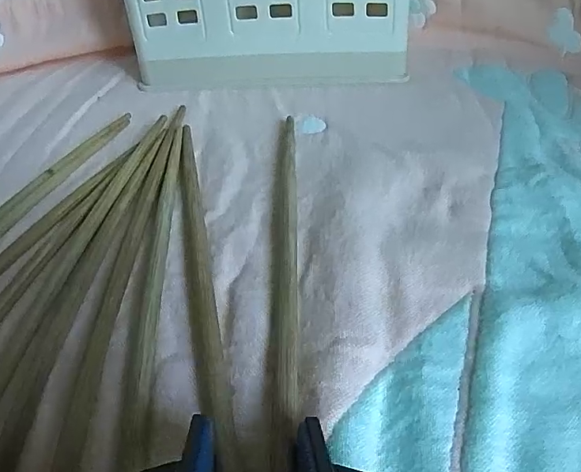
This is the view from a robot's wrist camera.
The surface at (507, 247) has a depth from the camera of 18.7 centimetres.
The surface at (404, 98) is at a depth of 30.1 centimetres.
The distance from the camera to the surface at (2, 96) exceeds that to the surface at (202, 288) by 20.2 centimetres.
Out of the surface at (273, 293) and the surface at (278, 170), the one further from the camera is the surface at (278, 170).
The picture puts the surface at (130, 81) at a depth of 35.2 centimetres.
